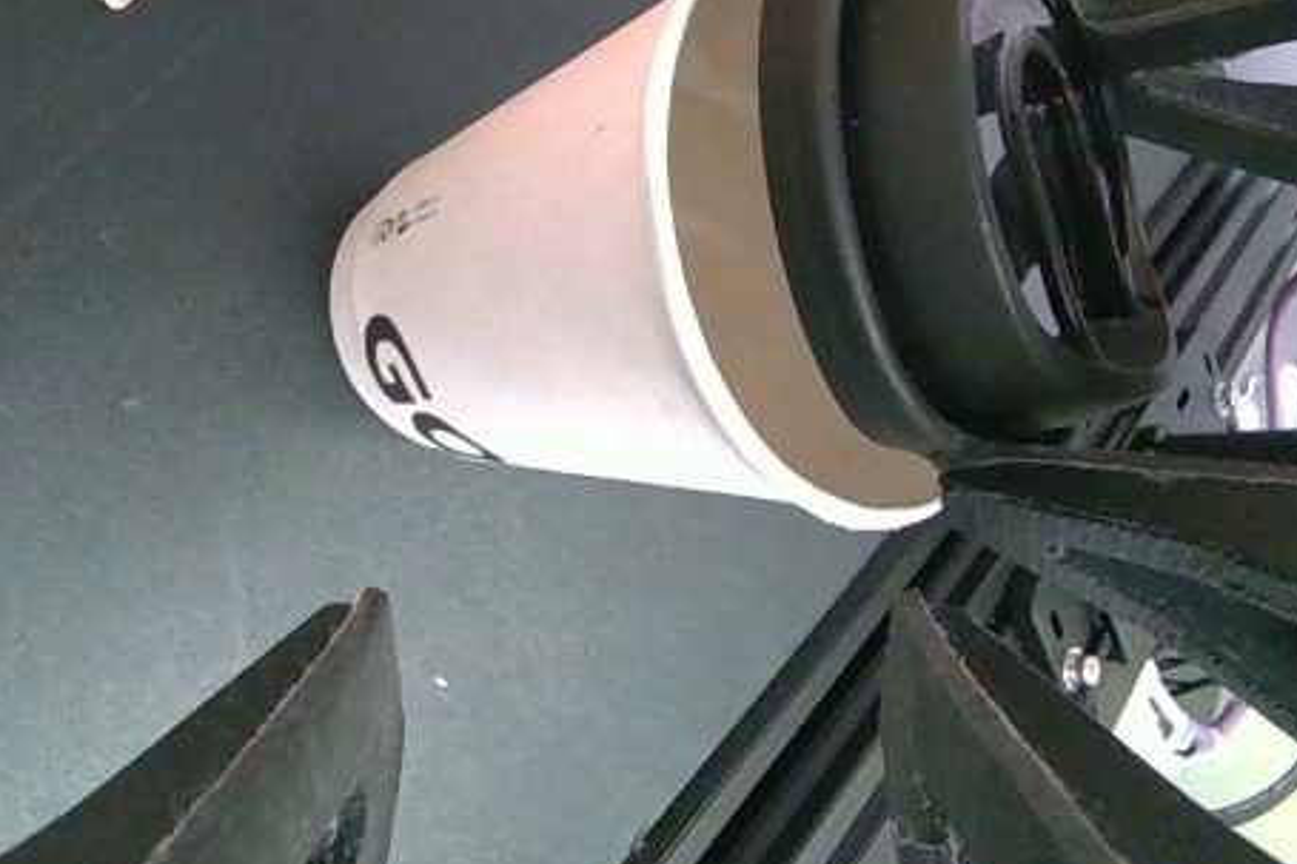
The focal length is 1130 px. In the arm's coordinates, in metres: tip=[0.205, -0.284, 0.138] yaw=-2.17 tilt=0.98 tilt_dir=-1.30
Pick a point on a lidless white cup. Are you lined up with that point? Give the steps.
Lidless white cup: pixel (562, 297)
Where the gripper would land, going straight down: (114, 602)
Error right in the image ≈ 0.026 m
Error up in the image ≈ 0.043 m
Image right, in the arm's axes = (cos(yaw), sin(yaw)) = (cos(-2.17), sin(-2.17)) = (-0.564, -0.826)
Image up, in the arm's axes = (-sin(yaw), cos(yaw)) = (0.826, -0.564)
Move = error right * image right + error up * image up = 0.026 * (-0.564, -0.826) + 0.043 * (0.826, -0.564) = (0.021, -0.046) m
Goal = tip + move = (0.205, -0.284) + (0.021, -0.046) = (0.226, -0.330) m
Length of the move = sqrt(0.021^2 + (-0.046)^2) = 0.051 m
Lined up (within 0.02 m)? 0.051 >= 0.02, so no
